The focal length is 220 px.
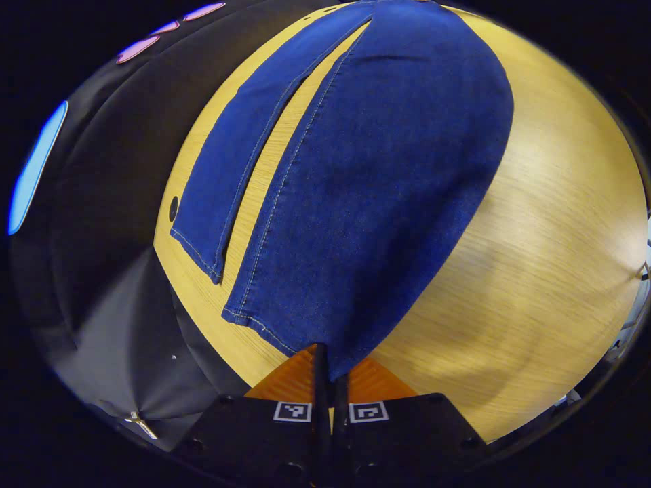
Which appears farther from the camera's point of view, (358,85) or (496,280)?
(358,85)

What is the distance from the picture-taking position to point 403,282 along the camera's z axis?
0.112m

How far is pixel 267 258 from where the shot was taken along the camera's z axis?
6.77 inches

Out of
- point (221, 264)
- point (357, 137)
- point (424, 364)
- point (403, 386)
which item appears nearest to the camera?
point (403, 386)

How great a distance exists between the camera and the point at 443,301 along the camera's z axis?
103mm

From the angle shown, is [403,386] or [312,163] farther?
[312,163]

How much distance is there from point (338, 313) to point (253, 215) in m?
0.130

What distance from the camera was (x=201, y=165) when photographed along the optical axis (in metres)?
0.270

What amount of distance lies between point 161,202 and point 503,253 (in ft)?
2.039

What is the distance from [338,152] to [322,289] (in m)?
0.108

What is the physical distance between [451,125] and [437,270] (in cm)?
9.9

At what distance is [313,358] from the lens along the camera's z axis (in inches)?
4.36

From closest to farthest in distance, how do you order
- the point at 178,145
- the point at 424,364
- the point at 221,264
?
the point at 424,364
the point at 221,264
the point at 178,145

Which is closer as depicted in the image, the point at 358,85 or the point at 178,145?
the point at 358,85

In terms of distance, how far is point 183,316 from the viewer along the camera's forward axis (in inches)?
17.40

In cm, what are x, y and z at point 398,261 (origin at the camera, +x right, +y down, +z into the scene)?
(4.1, 1.1, 11.6)

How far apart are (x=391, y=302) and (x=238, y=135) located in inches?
10.42

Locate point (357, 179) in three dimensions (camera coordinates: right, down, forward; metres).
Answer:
(0.020, -0.047, 0.133)

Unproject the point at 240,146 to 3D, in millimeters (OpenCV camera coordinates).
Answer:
(-101, -130, 219)

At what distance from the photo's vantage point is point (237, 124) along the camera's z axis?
0.757 ft

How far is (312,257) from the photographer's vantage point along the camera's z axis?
148mm

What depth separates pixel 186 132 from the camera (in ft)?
1.263

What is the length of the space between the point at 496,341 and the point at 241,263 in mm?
224
